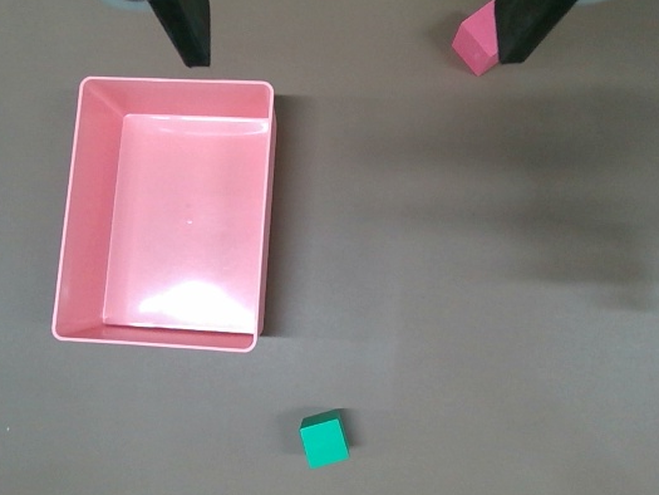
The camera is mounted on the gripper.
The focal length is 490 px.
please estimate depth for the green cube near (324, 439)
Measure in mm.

approximately 587 mm

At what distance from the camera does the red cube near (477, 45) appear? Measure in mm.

approximately 613 mm

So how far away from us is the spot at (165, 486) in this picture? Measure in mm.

approximately 632 mm

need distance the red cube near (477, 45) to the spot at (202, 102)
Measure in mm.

approximately 366 mm

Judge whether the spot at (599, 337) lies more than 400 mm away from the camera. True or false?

true

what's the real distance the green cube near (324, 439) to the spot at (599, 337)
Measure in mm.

approximately 381 mm

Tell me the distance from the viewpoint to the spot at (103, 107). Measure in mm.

approximately 640 mm

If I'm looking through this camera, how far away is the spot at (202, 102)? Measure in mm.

approximately 644 mm

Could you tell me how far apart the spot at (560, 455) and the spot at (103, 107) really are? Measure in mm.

approximately 752 mm

